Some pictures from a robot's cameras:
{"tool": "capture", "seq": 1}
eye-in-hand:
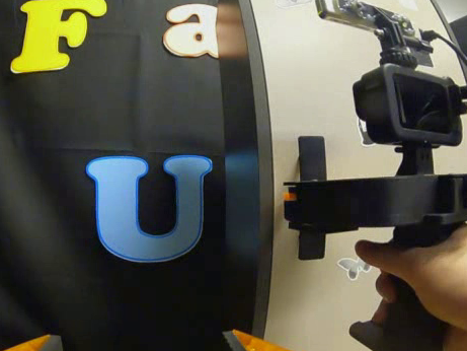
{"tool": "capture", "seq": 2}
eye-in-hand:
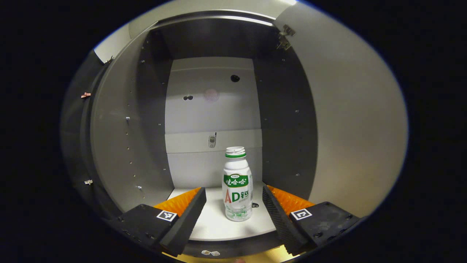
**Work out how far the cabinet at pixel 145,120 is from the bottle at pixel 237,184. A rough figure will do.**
I'd say 28 cm.

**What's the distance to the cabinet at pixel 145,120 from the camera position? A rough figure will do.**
The cabinet at pixel 145,120 sits about 24 cm away.

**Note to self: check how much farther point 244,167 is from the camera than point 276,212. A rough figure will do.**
Around 14 cm deeper.

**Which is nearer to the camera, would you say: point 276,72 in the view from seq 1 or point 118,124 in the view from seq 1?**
It looks like point 276,72 in the view from seq 1 is nearer.

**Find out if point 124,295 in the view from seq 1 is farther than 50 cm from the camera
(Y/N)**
Y

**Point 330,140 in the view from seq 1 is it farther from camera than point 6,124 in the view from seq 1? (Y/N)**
N

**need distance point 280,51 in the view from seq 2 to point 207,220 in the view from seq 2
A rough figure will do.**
Estimated: 55 cm.

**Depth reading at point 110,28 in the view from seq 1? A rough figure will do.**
It's roughly 82 cm from the lens.

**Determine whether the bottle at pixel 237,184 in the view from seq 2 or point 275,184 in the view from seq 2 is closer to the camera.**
The closer one is the bottle at pixel 237,184 in the view from seq 2.

